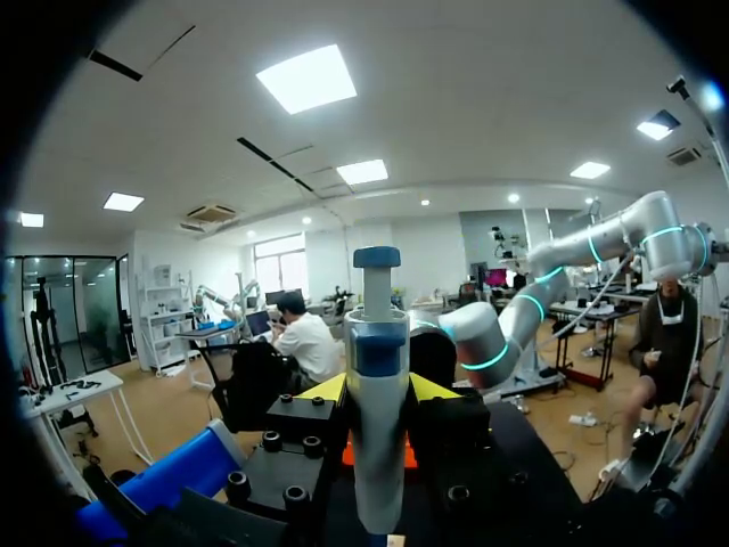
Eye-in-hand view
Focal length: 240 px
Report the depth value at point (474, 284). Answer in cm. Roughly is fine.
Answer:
471 centimeters.
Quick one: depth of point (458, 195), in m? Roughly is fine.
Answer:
4.03 meters.
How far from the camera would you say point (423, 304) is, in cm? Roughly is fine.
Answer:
359 centimeters.
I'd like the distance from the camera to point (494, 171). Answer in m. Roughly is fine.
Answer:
3.08 meters.
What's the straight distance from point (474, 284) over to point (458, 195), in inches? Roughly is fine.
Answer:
72 inches.
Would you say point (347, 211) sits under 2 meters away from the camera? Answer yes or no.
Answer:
No.
